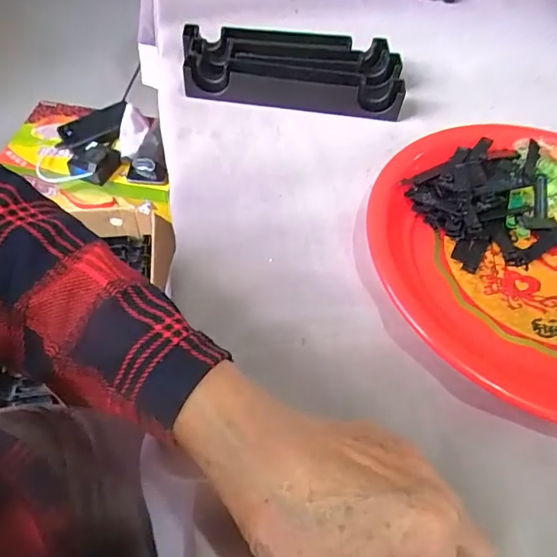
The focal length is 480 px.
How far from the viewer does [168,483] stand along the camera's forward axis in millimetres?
274

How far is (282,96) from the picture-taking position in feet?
1.435

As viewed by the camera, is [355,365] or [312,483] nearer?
[312,483]

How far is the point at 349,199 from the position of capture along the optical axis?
385 mm

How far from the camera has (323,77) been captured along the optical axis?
1.417 feet

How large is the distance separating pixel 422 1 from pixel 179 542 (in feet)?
2.141

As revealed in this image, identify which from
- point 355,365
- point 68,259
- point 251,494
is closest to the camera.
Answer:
point 251,494

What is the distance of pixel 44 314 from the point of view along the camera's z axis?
0.635 feet

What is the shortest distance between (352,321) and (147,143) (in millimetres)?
819

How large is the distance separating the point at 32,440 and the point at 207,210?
201mm

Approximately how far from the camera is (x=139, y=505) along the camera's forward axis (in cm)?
33.4

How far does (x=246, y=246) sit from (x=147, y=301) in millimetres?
148

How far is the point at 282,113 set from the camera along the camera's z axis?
0.444m

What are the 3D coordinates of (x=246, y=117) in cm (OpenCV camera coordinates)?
(-3.0, -14.6, 43.5)

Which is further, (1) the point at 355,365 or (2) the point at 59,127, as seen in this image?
(2) the point at 59,127

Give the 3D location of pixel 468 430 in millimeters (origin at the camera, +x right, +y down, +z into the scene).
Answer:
(111, 89, 279)

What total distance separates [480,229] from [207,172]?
0.212 m

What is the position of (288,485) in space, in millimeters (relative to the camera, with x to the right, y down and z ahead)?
(4, 73, 169)

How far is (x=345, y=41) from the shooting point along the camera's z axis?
1.545 ft

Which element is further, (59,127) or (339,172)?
(59,127)

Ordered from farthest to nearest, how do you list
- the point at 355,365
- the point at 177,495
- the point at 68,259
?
the point at 355,365, the point at 177,495, the point at 68,259

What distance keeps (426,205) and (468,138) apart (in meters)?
0.089

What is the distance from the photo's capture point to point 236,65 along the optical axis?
17.15 inches
